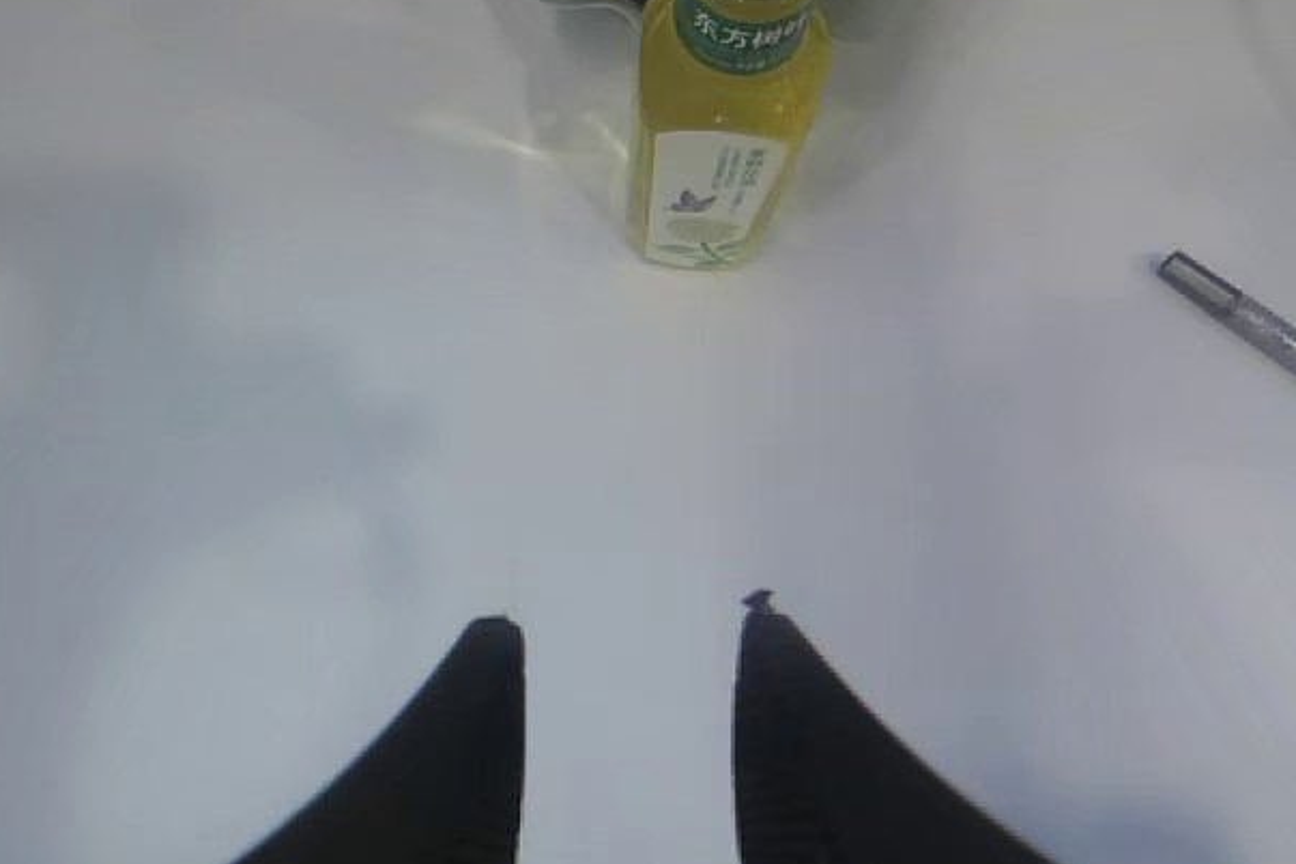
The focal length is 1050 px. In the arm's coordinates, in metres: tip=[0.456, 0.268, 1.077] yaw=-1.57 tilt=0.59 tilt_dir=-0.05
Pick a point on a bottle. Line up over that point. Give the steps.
Bottle: pixel (733, 35)
Spot straight below the gripper: (589, 664)
Error right in the picture ≈ 0.037 m
Error up in the picture ≈ 0.178 m
Picture right, in the arm's axes = (cos(yaw), sin(yaw)) = (cos(-1.57), sin(-1.57)) = (0.001, -1.000)
Picture up, in the arm's axes = (-sin(yaw), cos(yaw)) = (1.000, 0.001)
Move = error right × picture right + error up × picture up = 0.037 × (0.001, -1.000) + 0.178 × (1.000, 0.001) = (0.178, -0.037) m
Goal = tip + move = (0.456, 0.268) + (0.178, -0.037) = (0.634, 0.231) m
Length of the move = √(0.178² + (-0.037)²) = 0.182 m
Lined up to begin with (within 0.02 m)? 0.182 ≥ 0.02, so no
